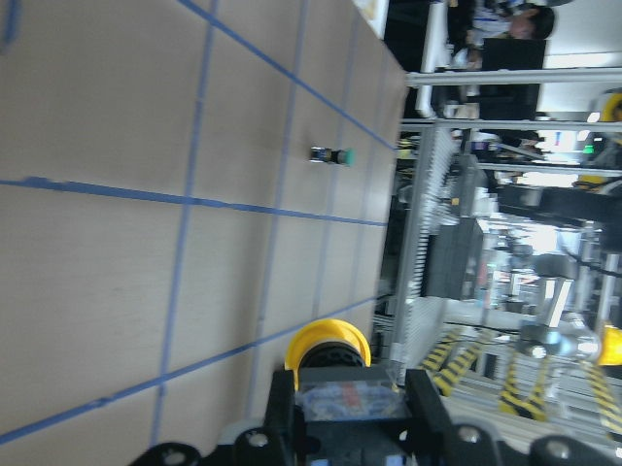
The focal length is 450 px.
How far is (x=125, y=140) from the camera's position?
49.8cm

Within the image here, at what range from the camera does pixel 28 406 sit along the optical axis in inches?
17.17

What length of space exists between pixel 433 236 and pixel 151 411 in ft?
5.905

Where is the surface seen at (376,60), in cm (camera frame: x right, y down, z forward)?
(16.5, -45.8, 118.3)

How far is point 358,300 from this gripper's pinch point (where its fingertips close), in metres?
1.173

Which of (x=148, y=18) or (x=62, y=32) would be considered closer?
(x=62, y=32)

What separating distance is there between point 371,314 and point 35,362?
113.2cm

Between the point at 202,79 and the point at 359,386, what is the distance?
0.541 metres

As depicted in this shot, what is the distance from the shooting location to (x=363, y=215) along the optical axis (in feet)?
4.133

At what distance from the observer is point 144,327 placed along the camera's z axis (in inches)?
22.16

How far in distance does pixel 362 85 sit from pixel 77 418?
92.7 centimetres

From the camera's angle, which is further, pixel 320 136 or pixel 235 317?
pixel 320 136

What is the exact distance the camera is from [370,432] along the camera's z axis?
13.4cm

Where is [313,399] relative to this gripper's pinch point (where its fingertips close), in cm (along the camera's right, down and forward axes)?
(-1.3, -0.6, -2.0)

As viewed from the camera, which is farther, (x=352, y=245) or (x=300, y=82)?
(x=352, y=245)

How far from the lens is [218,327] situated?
2.313 feet

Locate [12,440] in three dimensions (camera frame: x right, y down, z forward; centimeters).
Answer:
(-28.7, 19.6, 42.5)

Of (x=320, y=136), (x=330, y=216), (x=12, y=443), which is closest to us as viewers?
(x=12, y=443)

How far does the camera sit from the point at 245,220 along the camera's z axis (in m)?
0.734

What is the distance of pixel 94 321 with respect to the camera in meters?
0.493

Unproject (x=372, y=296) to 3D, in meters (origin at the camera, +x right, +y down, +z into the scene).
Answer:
(0.190, 0.199, 1.450)

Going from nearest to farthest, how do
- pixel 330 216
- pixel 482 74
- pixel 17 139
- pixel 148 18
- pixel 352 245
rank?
pixel 17 139 < pixel 148 18 < pixel 330 216 < pixel 352 245 < pixel 482 74

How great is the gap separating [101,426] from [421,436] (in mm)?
510

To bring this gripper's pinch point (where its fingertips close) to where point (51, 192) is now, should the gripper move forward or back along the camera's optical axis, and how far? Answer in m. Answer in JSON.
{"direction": "forward", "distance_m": 0.269}

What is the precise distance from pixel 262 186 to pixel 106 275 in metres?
0.327

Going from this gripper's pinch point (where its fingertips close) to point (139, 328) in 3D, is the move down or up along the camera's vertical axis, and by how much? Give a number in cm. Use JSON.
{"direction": "down", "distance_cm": 5.8}

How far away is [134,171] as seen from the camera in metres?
0.515
